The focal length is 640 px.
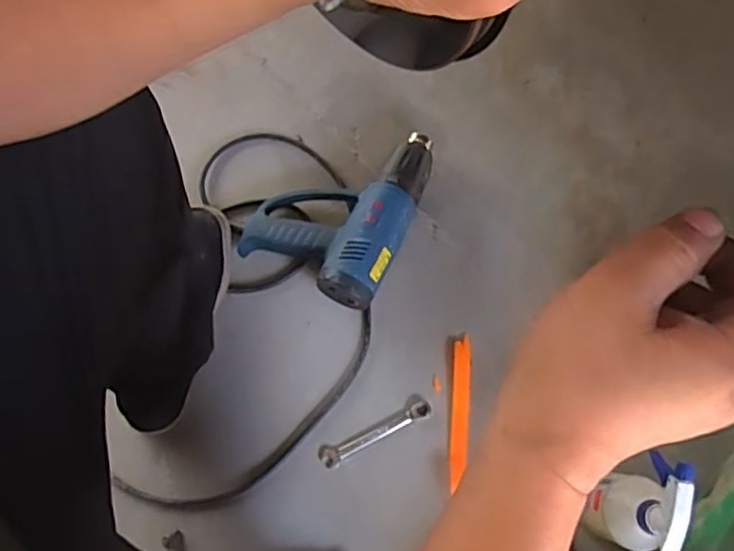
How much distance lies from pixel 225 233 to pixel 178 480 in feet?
1.005

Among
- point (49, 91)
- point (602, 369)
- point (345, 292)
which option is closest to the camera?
point (602, 369)

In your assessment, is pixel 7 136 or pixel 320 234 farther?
pixel 320 234

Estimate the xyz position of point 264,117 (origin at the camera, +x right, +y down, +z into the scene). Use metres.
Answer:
(-0.144, -0.221, 0.894)

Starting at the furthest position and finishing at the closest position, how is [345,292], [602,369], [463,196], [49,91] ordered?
[463,196], [345,292], [49,91], [602,369]

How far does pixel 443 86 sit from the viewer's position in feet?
2.903

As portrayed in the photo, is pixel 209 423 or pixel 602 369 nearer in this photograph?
pixel 602 369

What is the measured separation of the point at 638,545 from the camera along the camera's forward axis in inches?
24.39

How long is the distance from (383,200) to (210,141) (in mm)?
282

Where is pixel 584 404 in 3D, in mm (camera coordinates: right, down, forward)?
(86, 51, 251)

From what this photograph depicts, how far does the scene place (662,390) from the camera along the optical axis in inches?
9.53

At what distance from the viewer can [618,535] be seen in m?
0.631

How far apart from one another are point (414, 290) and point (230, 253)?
0.241 metres

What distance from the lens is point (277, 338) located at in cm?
81.0

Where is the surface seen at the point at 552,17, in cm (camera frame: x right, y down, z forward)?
(26.0, -36.1, 89.2)

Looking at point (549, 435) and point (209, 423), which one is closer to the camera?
point (549, 435)

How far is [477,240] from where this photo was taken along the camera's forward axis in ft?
2.776

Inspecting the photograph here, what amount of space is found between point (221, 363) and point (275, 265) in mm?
141

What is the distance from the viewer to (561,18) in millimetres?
896

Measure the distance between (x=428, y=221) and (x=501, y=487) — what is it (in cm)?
60.6

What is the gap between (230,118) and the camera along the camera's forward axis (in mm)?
899

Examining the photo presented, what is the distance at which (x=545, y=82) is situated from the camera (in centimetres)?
88.3
